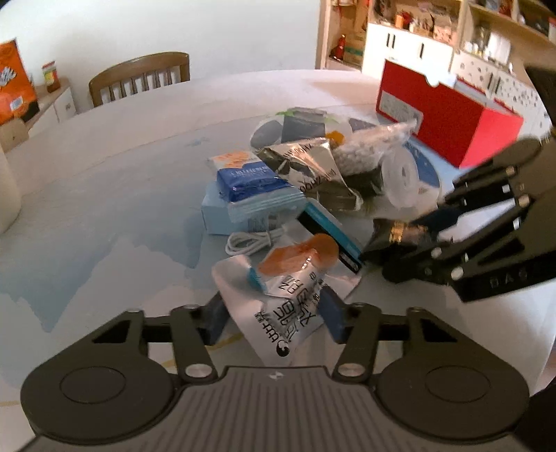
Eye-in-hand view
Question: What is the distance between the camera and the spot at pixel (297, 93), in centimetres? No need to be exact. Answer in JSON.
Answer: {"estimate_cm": 47}

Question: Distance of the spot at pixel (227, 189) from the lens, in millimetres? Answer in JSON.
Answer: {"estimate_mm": 169}

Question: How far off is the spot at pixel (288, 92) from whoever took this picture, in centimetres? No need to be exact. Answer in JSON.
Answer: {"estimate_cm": 47}

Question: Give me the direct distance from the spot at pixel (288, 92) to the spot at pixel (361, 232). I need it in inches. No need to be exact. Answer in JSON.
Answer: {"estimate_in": 15}

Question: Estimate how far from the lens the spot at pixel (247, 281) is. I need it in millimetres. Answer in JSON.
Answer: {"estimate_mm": 138}

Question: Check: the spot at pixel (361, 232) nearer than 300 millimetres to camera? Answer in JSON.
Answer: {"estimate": true}

